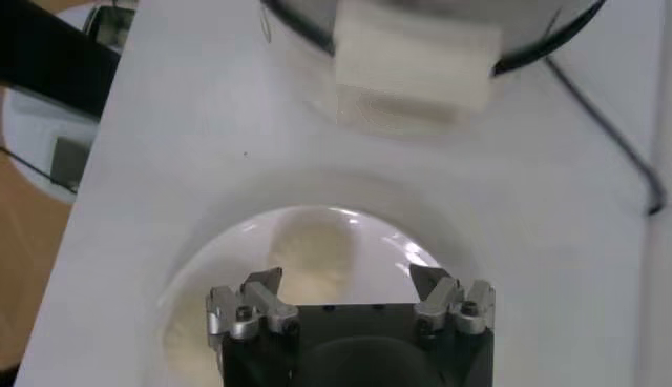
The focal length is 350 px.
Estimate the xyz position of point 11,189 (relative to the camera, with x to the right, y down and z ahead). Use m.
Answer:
(-1.071, -0.033, 1.120)

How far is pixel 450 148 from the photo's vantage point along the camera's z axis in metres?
0.373

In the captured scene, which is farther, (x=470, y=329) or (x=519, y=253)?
(x=519, y=253)

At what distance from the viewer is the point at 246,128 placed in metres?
0.368

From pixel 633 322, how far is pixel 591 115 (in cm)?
22.2

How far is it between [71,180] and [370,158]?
91.7cm

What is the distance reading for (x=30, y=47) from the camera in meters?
0.653

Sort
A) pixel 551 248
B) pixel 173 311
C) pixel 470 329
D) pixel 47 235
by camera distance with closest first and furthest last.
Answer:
pixel 470 329 → pixel 173 311 → pixel 551 248 → pixel 47 235

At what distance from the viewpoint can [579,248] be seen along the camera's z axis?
1.181ft

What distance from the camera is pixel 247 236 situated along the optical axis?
1.076 feet

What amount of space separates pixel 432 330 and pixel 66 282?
0.367 metres

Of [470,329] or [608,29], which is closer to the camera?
[470,329]

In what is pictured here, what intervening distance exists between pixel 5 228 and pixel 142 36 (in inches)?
45.50

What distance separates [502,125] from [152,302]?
0.409m

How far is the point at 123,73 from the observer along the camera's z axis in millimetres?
371

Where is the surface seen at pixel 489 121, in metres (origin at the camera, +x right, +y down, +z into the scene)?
(0.166, -0.086, 0.378)

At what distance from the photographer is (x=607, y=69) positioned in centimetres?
39.1

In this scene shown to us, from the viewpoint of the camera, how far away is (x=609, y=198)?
0.369 meters

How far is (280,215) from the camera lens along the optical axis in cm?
32.8

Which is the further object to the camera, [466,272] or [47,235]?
[47,235]

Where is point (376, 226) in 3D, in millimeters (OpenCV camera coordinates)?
(36, 26, 332)

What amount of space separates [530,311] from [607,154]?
0.635 feet

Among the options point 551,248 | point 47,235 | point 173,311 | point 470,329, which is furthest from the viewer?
point 47,235
